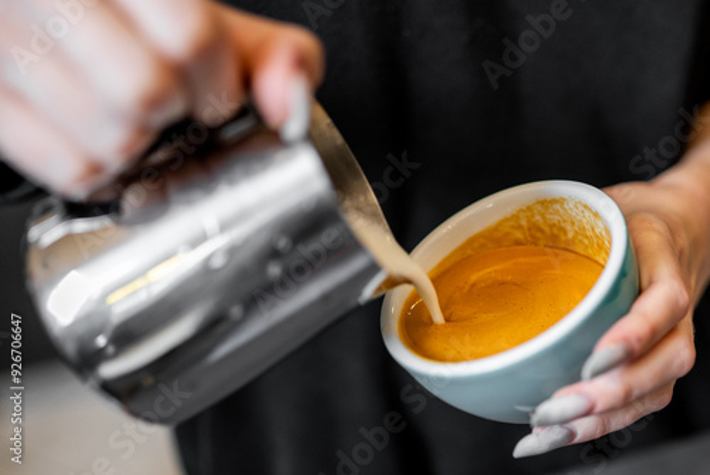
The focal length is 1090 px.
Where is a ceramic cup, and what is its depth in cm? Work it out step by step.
Location: (541, 351)
Endpoints: (445, 400), (615, 204)
Apparent size = √((615 - 445)² + (400 - 204)²) = 259 px
Real size ≈ 8.8 cm
Depth = focal length · real size / apparent size = 1090 · 8.8 / 259 = 37.0 cm
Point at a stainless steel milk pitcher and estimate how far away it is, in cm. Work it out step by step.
Location: (206, 266)
Endpoints: (53, 340), (368, 187)
Apparent size = √((368 - 53)² + (340 - 187)²) = 350 px
Real size ≈ 10.4 cm
Depth = focal length · real size / apparent size = 1090 · 10.4 / 350 = 32.4 cm
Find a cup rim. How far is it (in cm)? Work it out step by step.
Location: (545, 334)
Endpoints: (395, 357), (619, 209)
Apparent size = √((619 - 395)² + (357 - 209)²) = 268 px
Real size ≈ 9.3 cm
Depth = focal length · real size / apparent size = 1090 · 9.3 / 268 = 37.8 cm
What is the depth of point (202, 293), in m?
0.318
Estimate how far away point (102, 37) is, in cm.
29.0
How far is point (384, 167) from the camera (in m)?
0.492
